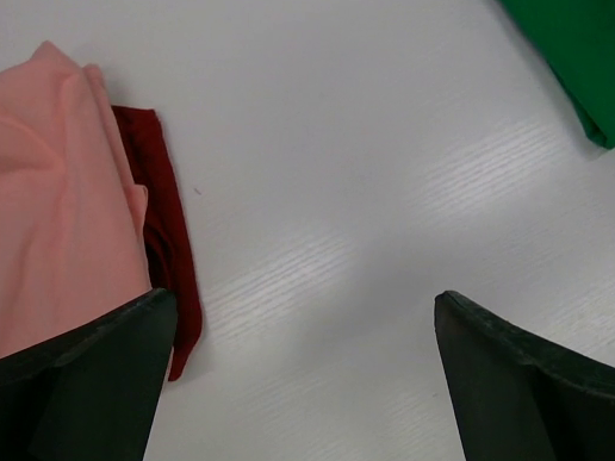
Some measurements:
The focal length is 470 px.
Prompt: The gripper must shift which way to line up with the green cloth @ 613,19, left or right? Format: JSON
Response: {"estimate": "right"}

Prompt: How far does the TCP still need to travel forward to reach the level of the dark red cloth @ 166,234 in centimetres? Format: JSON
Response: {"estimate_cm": 13.6}

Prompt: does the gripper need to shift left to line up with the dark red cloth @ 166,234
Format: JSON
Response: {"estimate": true}

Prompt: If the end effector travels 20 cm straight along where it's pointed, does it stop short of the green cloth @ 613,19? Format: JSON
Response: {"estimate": true}

